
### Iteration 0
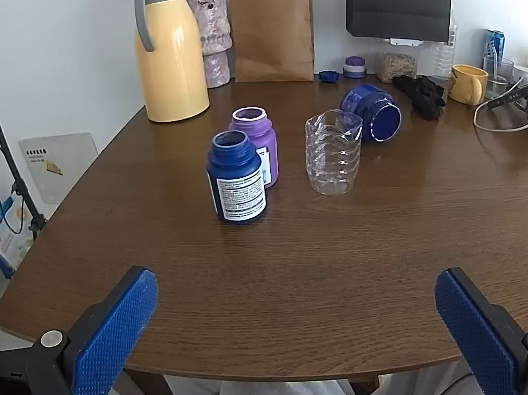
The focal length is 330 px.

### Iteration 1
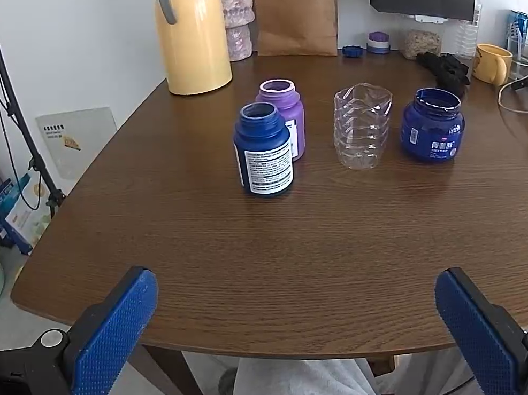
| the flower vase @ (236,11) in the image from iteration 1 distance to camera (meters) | 0.708 |
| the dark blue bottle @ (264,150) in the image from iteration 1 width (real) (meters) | 0.059 |
